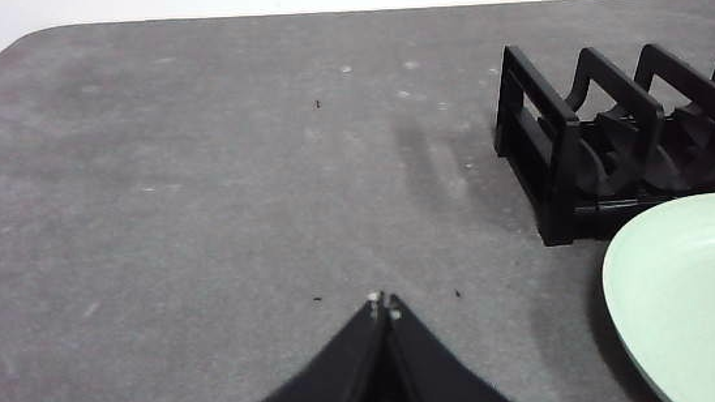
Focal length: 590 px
### How far off is the green plate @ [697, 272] from whoever took this picture?
32.0 centimeters

### How far must I translate sideways so my jaws align with the green plate?
right: 16.8 centimeters

